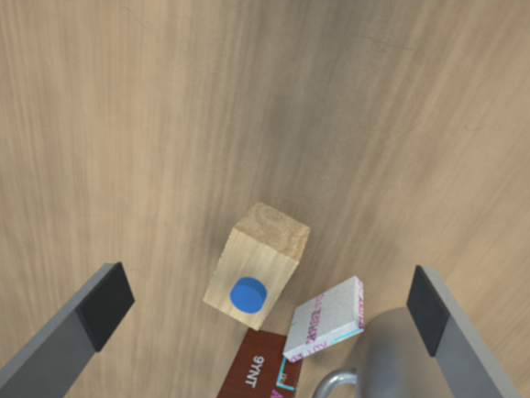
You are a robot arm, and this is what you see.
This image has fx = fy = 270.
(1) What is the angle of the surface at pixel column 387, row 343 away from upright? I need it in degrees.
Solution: 5
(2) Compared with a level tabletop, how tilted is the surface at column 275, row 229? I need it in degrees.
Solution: 90
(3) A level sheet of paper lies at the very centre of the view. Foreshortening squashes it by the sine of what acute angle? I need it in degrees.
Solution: 60
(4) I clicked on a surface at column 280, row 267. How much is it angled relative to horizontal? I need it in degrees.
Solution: 0
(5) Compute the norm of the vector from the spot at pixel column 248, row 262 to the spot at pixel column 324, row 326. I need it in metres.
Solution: 0.06
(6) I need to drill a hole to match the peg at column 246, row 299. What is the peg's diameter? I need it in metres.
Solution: 0.02
